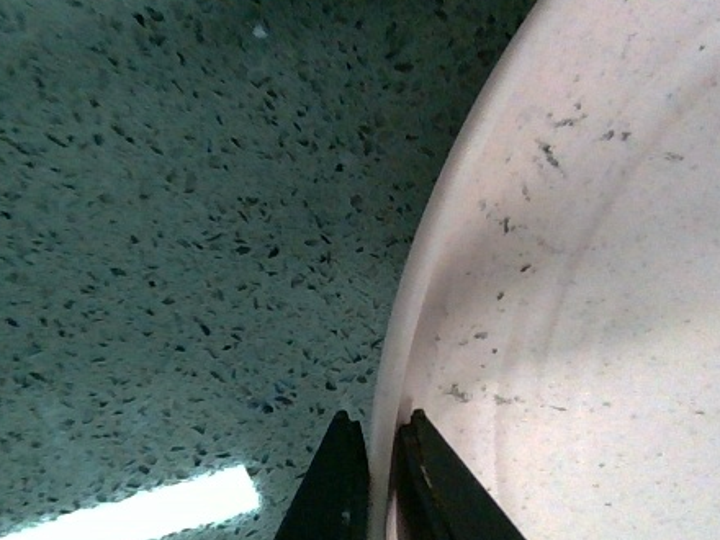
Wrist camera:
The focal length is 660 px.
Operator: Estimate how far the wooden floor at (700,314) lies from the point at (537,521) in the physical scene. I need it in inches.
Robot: not in this picture
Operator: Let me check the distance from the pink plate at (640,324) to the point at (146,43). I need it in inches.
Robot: 4.1 in
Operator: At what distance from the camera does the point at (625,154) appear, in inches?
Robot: 4.4 in
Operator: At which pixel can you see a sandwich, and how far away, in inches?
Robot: not in this picture
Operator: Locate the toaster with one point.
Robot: no toaster in view
